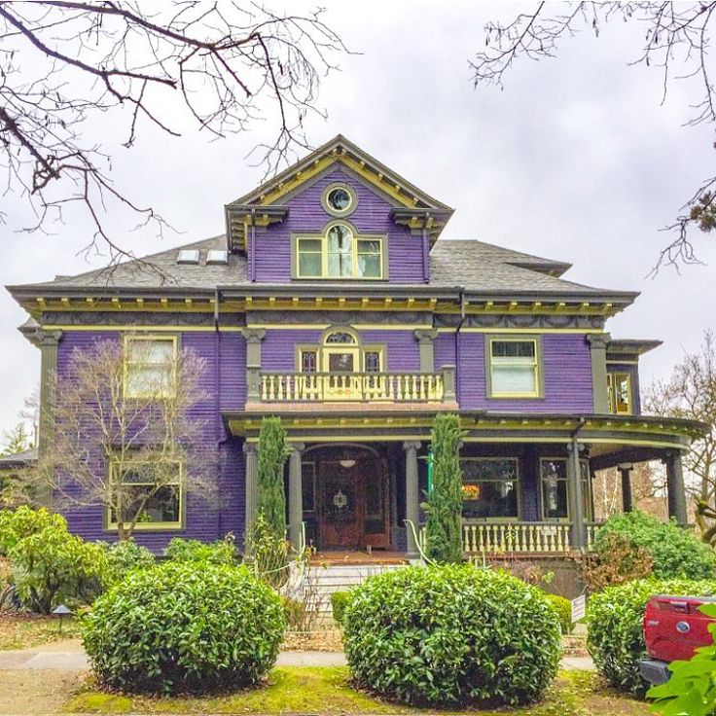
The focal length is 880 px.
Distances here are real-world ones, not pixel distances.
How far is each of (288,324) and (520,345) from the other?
19.2ft

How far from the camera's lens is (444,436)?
17.9 meters

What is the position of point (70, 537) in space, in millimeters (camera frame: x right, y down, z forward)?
(-4735, 2957, 14508)

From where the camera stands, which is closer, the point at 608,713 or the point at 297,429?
the point at 608,713

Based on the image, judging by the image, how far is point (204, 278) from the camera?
22109 mm

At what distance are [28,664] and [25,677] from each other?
2.82 ft

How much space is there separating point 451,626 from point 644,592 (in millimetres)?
2363

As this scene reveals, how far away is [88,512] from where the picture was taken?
20.4 m

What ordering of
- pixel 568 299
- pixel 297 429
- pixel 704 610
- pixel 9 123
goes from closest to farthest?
pixel 704 610, pixel 9 123, pixel 297 429, pixel 568 299

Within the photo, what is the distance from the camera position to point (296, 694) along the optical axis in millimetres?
8414

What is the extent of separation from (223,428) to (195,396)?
1.08 metres

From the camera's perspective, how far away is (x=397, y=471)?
69.7 feet

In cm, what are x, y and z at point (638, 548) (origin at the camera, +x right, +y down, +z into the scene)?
(557, 378, 1748)

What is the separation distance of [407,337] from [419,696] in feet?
45.4

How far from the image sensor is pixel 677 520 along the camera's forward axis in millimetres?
20172

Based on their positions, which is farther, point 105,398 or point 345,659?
point 105,398

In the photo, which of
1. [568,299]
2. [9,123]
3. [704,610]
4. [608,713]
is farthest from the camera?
[568,299]

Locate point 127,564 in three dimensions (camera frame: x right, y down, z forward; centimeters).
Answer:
(-447, 402, 1712)

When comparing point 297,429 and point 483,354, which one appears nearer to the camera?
point 297,429

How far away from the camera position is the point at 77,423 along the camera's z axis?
1989 centimetres

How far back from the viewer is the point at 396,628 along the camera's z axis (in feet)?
28.0

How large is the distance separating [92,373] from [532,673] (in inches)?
542

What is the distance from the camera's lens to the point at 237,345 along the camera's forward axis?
21438mm
